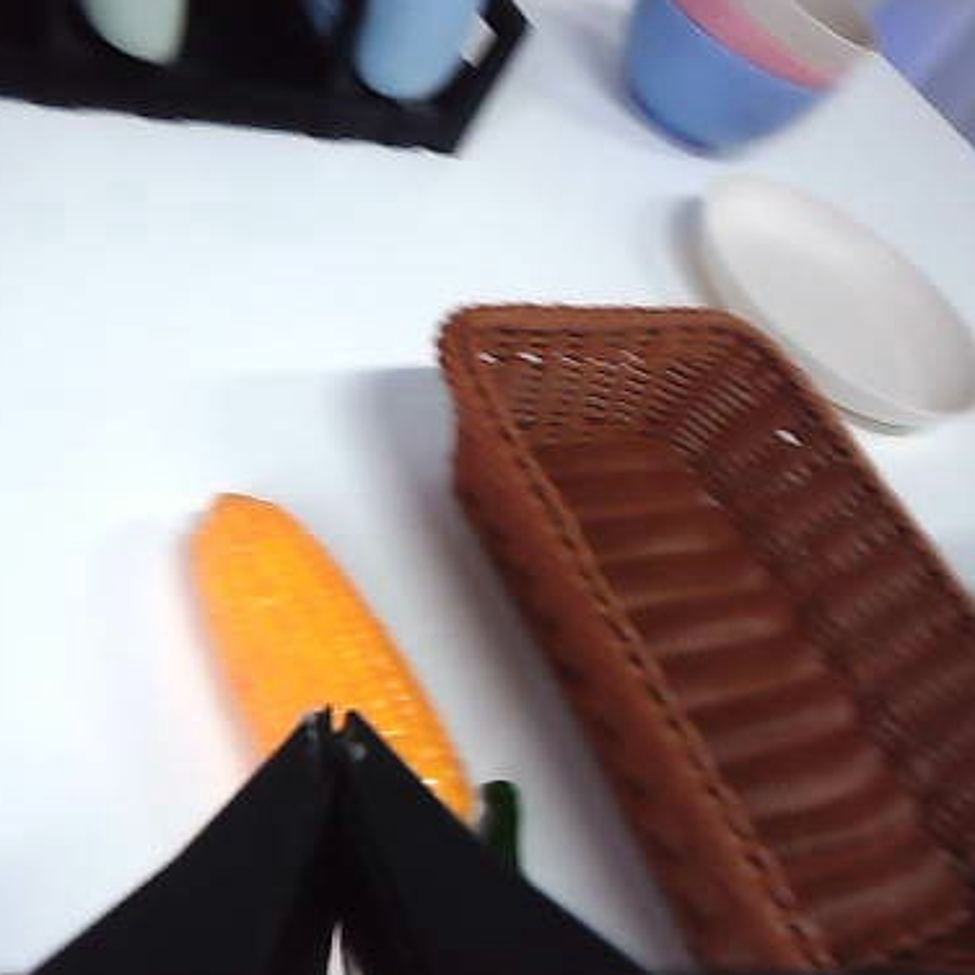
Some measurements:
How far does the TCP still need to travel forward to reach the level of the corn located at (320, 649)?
Along where the gripper points, the separation between its tips and the corn located at (320, 649) is 184 millimeters.
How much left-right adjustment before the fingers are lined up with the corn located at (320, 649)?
The left-right offset of the corn located at (320, 649) with respect to the end effector is 4 millimeters to the left.
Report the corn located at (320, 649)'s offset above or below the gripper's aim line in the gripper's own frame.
For the arm to point straight at the corn located at (320, 649), its up/down shift in the gripper's own frame is 81 millimeters down.
